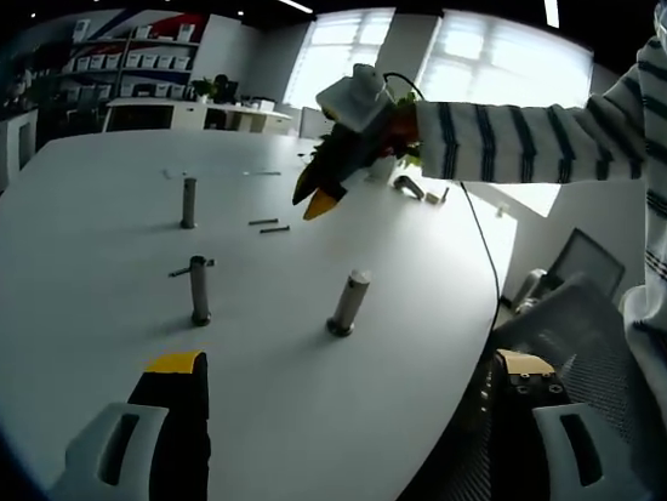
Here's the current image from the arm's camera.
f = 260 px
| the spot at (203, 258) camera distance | 17 centimetres. |
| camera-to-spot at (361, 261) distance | 38 centimetres. |
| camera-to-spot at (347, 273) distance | 34 centimetres. |
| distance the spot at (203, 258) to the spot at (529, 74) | 283 centimetres. |
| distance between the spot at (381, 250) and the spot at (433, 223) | 31 centimetres. |
